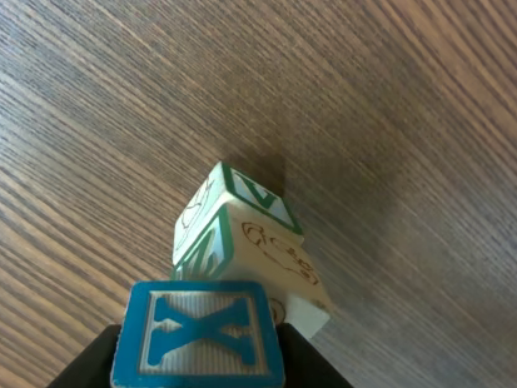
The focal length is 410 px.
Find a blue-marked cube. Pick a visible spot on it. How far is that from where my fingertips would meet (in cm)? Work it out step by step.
Where the fingertips would meet: at (198, 347), depth ≈ 9.5 cm
Blue-marked cube: at (197, 364), depth ≈ 7.4 cm
Ahead = object depth - fingertip depth = 7.4 - 9.5 = -2.1 cm
Right of the fingertips ≈ 0.0 cm
Down from the fingertips ≈ -0.4 cm
Distance = sqrt(ahead^2 + right^2 + down^2) = sqrt((-2.1)^2 + 0.0^2 + (-0.4)^2) = 2.1 cm
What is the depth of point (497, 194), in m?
0.15
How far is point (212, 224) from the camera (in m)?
0.12
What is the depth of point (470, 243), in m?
0.16
